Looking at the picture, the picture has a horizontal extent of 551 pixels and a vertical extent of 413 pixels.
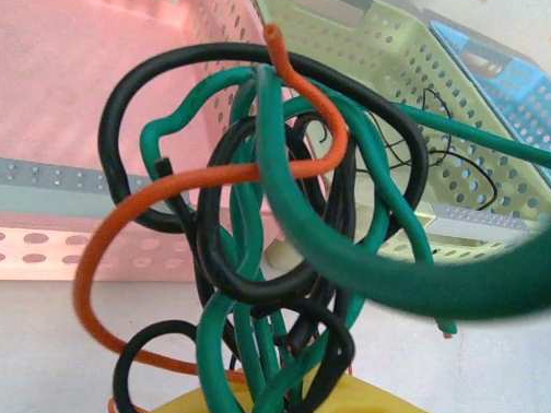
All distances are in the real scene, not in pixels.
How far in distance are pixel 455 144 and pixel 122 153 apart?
286mm

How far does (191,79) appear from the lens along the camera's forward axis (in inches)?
13.58

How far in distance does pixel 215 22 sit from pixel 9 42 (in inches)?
5.49

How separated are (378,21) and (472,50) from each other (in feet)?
0.450

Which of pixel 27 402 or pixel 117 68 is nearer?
pixel 27 402

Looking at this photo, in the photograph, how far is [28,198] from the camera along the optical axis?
0.130 m

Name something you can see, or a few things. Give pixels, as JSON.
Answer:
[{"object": "cables", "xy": [256, 185]}]

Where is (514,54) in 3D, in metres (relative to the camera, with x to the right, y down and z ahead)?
(0.332, -0.211, 0.601)

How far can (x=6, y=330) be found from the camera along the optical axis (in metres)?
0.175

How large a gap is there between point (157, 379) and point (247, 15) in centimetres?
22.4

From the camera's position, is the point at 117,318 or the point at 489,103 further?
the point at 489,103

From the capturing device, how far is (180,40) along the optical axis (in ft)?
1.232

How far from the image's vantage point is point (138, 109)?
0.966 feet

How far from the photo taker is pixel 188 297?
0.221 meters

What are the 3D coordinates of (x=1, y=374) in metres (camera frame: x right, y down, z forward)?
(-0.107, 0.066, 0.164)

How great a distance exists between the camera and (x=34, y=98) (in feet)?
0.856

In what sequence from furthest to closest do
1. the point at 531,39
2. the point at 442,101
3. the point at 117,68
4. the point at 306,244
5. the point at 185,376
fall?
the point at 531,39 > the point at 442,101 > the point at 117,68 > the point at 185,376 > the point at 306,244

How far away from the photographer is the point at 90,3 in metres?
0.353
